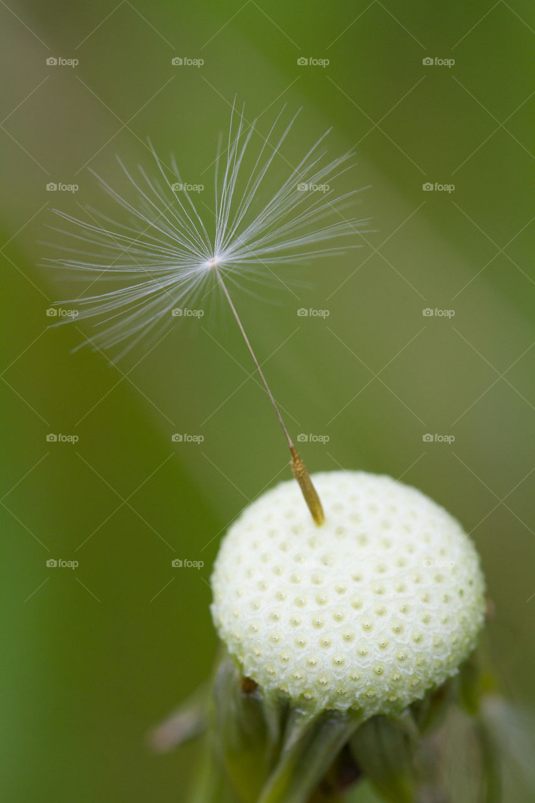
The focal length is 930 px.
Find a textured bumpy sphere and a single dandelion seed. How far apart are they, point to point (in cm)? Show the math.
Textured bumpy sphere: pixel (349, 594), depth ≈ 3.7 cm
Single dandelion seed: pixel (213, 255), depth ≈ 4.4 cm
Gap across the image ≈ 1.6 cm
Depth gap = 4.4 - 3.7 = 0.7 cm
Straight-line distance = √(gap across the image² + depth gap²) = √(1.6² + 0.7²) = 1.7 cm
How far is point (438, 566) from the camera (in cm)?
3.9
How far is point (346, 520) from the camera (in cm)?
4.0
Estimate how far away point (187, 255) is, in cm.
4.4
